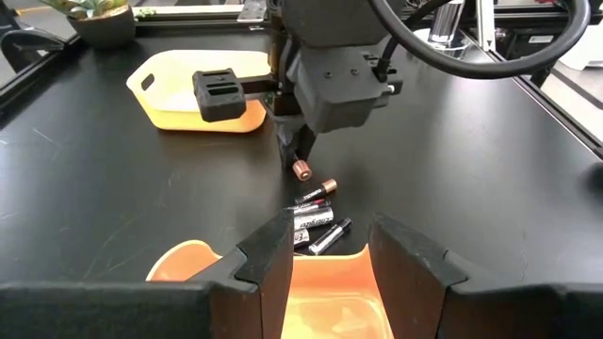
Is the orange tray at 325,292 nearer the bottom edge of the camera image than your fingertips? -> yes
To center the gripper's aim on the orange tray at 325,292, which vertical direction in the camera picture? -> down
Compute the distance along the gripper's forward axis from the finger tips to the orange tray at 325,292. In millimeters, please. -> 77 mm
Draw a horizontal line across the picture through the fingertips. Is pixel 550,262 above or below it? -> below
